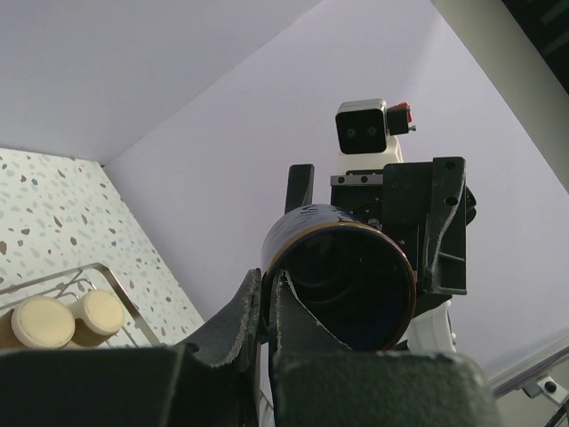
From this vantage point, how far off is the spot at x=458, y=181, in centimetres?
About 24.2 cm from the camera.
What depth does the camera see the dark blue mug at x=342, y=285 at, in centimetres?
17.6 cm from the camera.
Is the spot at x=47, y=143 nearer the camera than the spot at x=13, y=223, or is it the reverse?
The nearer one is the spot at x=13, y=223.
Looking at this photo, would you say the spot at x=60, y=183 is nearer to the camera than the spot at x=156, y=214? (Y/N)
Y
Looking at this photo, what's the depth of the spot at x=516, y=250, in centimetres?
82.9 cm, roughly.
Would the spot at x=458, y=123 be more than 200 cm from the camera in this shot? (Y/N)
N
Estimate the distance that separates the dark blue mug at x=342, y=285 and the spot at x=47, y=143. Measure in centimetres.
Just about 77.0 cm.
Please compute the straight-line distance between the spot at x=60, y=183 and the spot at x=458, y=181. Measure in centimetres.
Close to 76.2 cm.
